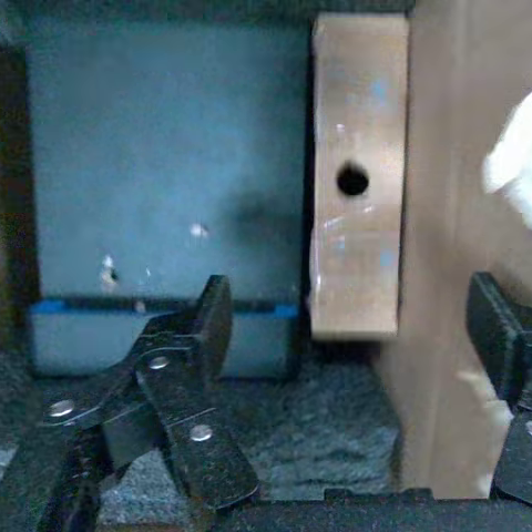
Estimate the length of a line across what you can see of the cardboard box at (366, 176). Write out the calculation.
Physical span ≈ 4.7 cm
Edges: (315, 176), (402, 177)
Apparent span = √((402 - 315)² + (177 - 176)²) = 87 px
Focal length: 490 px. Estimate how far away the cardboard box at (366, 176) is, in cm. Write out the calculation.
Distance = focal length × physical span / apparent span = 490 × 4.7 / 87 = 26.5 cm
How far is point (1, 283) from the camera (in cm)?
30.4
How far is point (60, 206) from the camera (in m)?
0.284
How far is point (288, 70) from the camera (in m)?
0.276
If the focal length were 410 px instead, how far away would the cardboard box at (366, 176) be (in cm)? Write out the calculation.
Distance = focal length × physical span / apparent span = 410 × 4.7 / 87 = 22.1 cm
